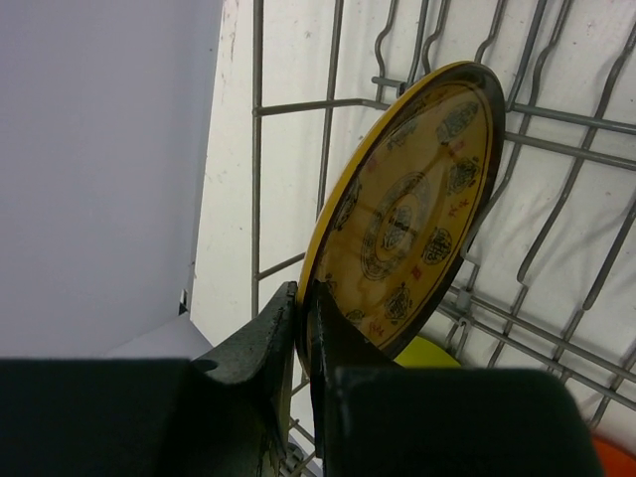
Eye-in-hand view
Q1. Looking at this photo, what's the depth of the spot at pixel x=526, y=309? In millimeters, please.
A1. roughly 224mm

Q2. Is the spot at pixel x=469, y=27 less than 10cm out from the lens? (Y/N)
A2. N

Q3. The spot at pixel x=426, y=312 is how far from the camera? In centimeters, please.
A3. roughly 22.4cm

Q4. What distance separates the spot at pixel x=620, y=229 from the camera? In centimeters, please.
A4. roughly 18.1cm

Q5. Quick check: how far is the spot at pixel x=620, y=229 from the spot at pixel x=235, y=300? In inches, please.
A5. roughly 14.6in

